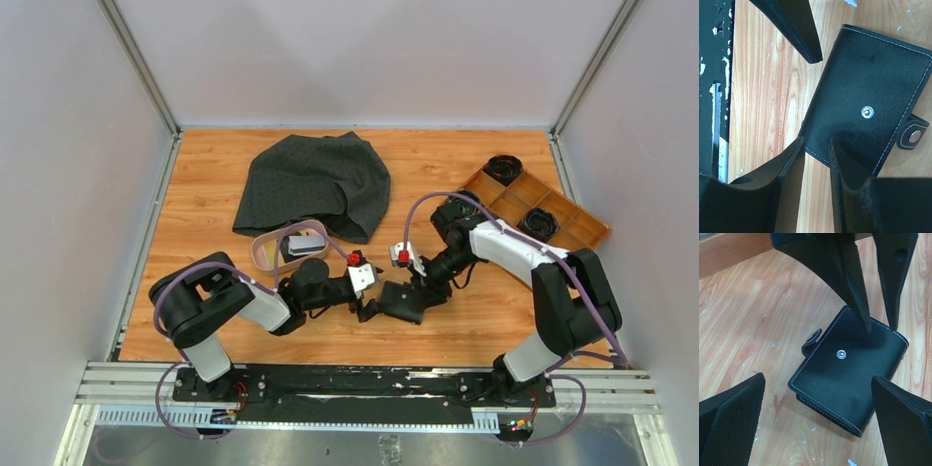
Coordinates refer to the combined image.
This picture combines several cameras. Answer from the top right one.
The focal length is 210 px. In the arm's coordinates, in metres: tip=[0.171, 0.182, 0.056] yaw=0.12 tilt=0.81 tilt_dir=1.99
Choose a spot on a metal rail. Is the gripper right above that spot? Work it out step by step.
Metal rail: pixel (716, 116)
Spot straight below the gripper: (823, 137)
Offset right in the picture ≈ -0.135 m
Offset up in the picture ≈ 0.008 m
Picture right, in the arm's axes = (cos(yaw), sin(yaw)) = (cos(0.12), sin(0.12)) = (0.993, 0.120)
Picture up, in the arm's axes = (-sin(yaw), cos(yaw)) = (-0.120, 0.993)
Move = offset right × picture right + offset up × picture up = -0.135 × (0.993, 0.120) + 0.008 × (-0.120, 0.993) = (-0.135, -0.008) m
New position = tip + move = (0.171, 0.182) + (-0.135, -0.008) = (0.036, 0.174) m
Distance to move = √((-0.135)² + (-0.008)²) = 0.135 m
Lined up (within 0.02 m)? 0.135 ≥ 0.02, so no
